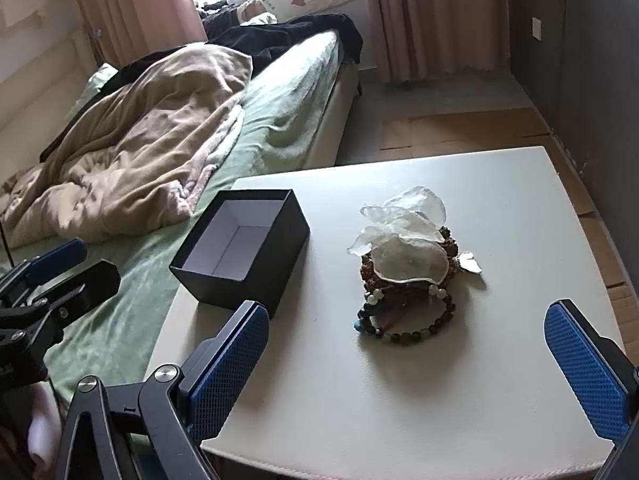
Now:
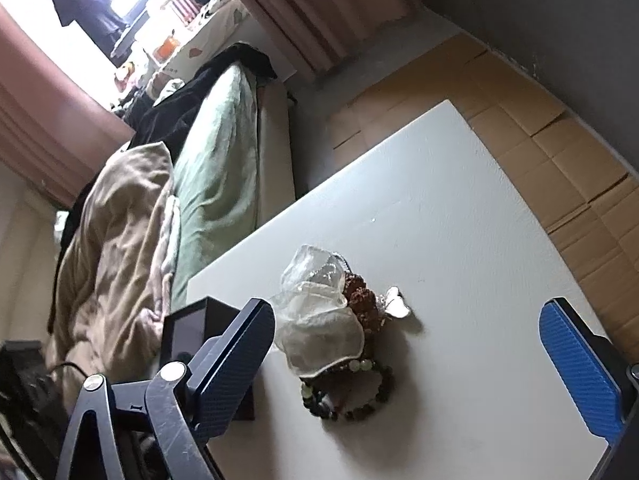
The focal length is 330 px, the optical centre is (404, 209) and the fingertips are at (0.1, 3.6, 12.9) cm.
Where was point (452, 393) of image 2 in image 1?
[498, 343]
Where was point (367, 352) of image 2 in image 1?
[444, 284]
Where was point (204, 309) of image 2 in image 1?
[279, 200]
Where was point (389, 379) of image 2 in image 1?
[448, 316]
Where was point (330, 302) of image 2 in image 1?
[432, 234]
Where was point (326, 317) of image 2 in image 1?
[424, 243]
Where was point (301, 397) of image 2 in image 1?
[362, 303]
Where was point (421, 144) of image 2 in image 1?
[506, 166]
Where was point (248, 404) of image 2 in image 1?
[272, 303]
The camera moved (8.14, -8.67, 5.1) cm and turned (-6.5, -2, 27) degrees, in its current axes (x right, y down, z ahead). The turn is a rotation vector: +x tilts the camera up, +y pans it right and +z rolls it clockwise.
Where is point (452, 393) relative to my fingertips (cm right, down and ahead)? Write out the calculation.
Same point in image 1: (498, 343)
Lens distortion: too large to triangulate
Depth by eye ~ 18.6 cm
Right of the camera ~ 3.1 cm
Down from the camera ~ 11.8 cm
From the fingertips = (right, down, depth) - fingertips = (3.1, 11.8, 18.6) - (0.1, 3.6, 12.9) = (3.0, 8.2, 5.7) cm
Between the fingers? no
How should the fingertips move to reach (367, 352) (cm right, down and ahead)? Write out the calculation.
Same point in image 1: (444, 284)
Lens distortion: small
Without the rotation = (444, 284) rotated by (6.5, 2, -27) degrees = (476, 219)
Parallax in y = 219 - 352 = -133 px
Pixels from centre = 219 - 209 = 10 px
Depth = (focal length * move down - pixels from centre * move ahead) / parallax = (330 * (-8.67) - 10 * 5.1) / (-133) = (-2861.1 - 51) / (-133) = -2912.1 / (-133) = 21.9 cm
Right of the camera ~ -2.7 cm
Down from the camera ~ 10.2 cm
From the fingertips = (right, down, depth) - fingertips = (-2.7, 10.2, 21.9) - (0.1, 3.6, 12.9) = (-2.8, 6.6, 9.0) cm
Between the fingers? no
